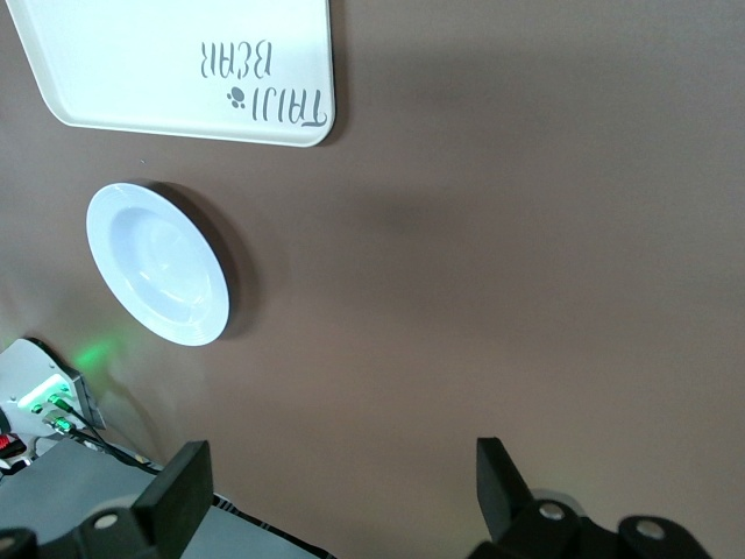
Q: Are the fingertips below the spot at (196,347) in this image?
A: Yes.
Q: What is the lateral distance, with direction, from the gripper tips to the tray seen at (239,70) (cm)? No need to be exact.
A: Left by 11 centimeters.
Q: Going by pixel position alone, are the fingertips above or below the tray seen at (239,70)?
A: Below.
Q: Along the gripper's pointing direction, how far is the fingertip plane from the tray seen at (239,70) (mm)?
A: 270 millimeters.
